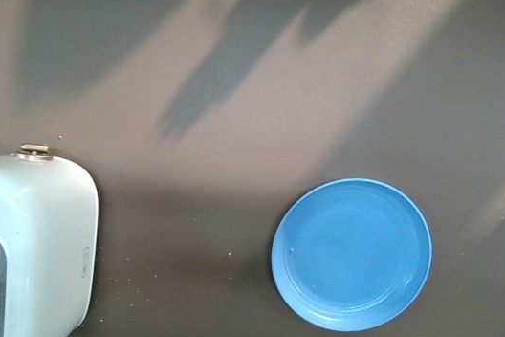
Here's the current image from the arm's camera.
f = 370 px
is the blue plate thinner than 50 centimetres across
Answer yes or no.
yes
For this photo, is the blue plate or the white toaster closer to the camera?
Between the white toaster and the blue plate, the nearer to the camera turns out to be the white toaster.
